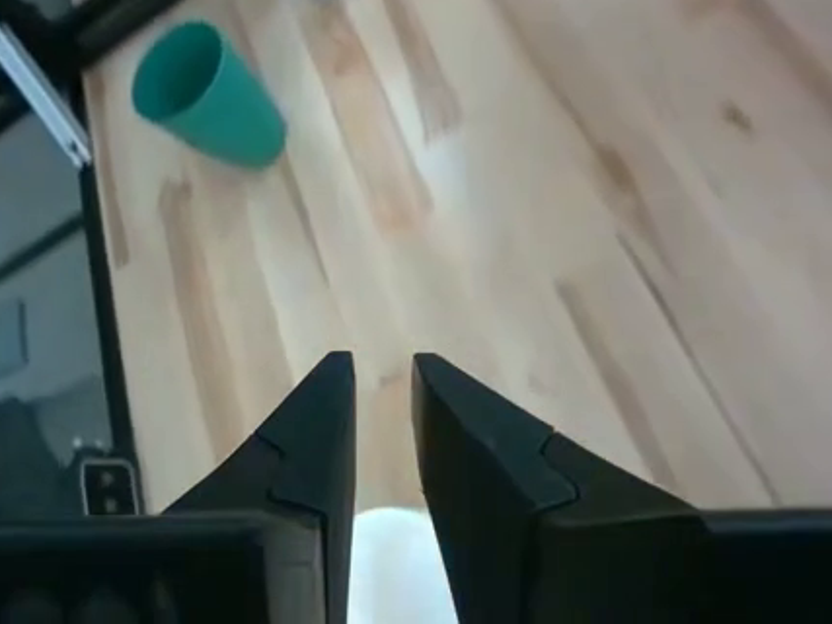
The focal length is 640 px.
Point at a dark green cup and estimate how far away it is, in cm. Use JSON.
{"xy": [226, 98], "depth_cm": 41.2}
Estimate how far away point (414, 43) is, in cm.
46.3
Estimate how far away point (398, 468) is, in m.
0.38
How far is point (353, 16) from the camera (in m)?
0.50
